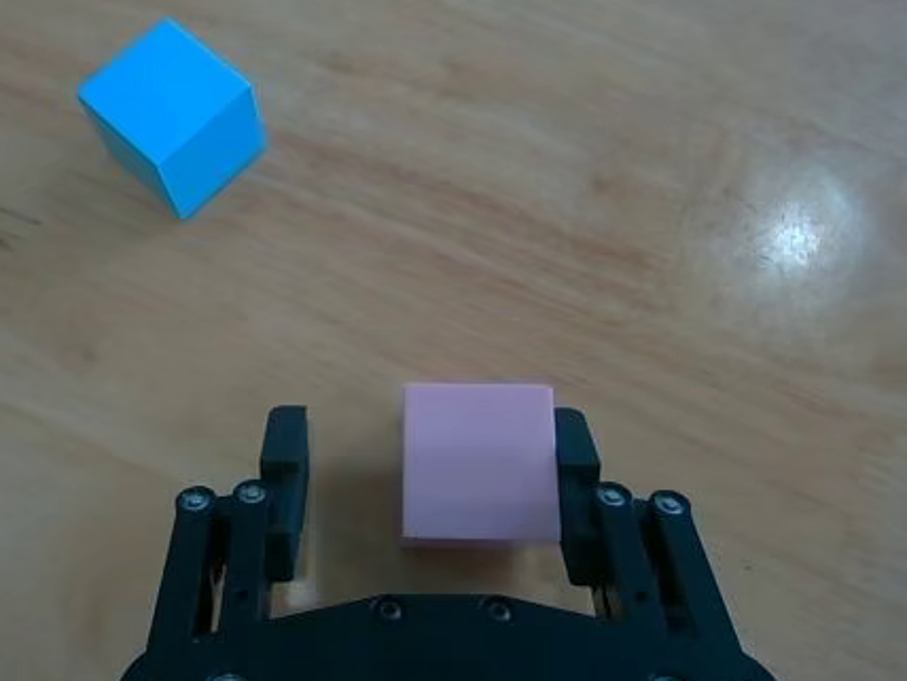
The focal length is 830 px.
Question: How wide must the gripper open to fit around the pink block, in centimetres? Number only.
Answer: 2.8

Question: Which is the closer of the two, the pink block or the light blue cube seen at (174, 113)?
Answer: pink block

